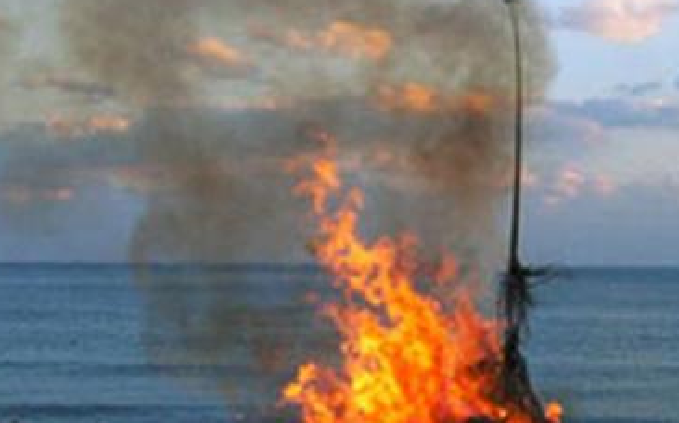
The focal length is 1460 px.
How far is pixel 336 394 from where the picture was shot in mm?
25886

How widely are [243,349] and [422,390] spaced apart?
275 inches

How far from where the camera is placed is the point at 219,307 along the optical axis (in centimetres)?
2919

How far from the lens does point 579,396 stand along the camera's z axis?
74.8m

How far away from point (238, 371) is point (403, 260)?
310 inches

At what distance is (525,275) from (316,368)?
474 centimetres

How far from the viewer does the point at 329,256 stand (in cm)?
2606

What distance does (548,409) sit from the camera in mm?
25926

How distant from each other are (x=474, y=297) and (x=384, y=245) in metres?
1.85

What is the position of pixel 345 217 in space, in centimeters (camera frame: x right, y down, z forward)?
(13, 13, 2649)

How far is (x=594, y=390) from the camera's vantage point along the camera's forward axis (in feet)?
254

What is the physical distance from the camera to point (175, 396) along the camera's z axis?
75.2 metres

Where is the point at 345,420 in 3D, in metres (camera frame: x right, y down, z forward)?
(0.11, 3.66, 25.48)

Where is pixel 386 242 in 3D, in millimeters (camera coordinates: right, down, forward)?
(852, 554, 26199)

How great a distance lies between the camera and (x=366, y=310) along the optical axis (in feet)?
84.7

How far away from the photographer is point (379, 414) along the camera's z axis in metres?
25.0

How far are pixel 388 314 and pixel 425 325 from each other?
0.76m
